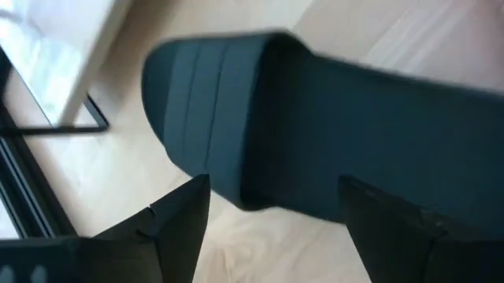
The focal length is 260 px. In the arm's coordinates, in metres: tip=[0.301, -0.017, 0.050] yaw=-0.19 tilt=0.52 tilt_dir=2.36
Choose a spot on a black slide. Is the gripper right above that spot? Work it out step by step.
Black slide: pixel (316, 141)
Where the gripper would land: (304, 171)
Gap right in the picture ≈ 0.007 m
Gap up in the picture ≈ 0.018 m
Picture right, in the arm's axes = (cos(yaw), sin(yaw)) = (cos(-0.19), sin(-0.19)) = (0.982, -0.189)
Picture up, in the arm's axes = (-sin(yaw), cos(yaw)) = (0.189, 0.982)
Move = gap right * picture right + gap up * picture up = 0.007 * (0.982, -0.189) + 0.018 * (0.189, 0.982) = (0.010, 0.016) m
Goal = tip + move = (0.301, -0.017) + (0.010, 0.016) = (0.311, -0.001) m
Distance to move = sqrt(0.010^2 + 0.016^2) = 0.019 m
Lined up (within 0.02 m)? 0.019 < 0.02, so yes
